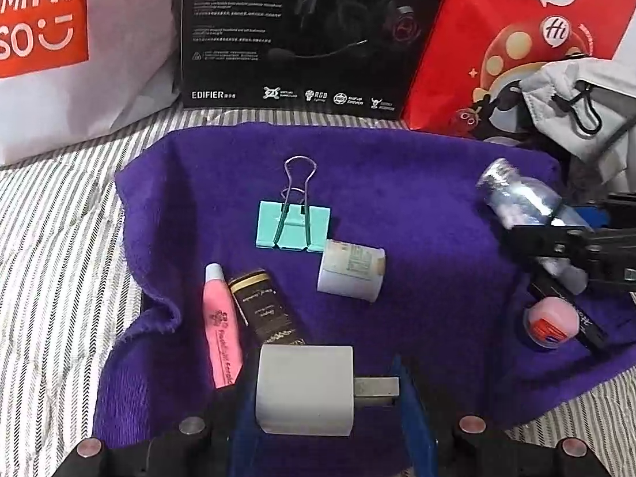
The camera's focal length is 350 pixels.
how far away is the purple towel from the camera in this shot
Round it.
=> ~0.26 m.
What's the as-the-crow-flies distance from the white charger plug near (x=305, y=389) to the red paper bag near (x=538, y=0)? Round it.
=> ~0.34 m.
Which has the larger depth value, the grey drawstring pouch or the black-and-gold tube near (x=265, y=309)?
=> The grey drawstring pouch.
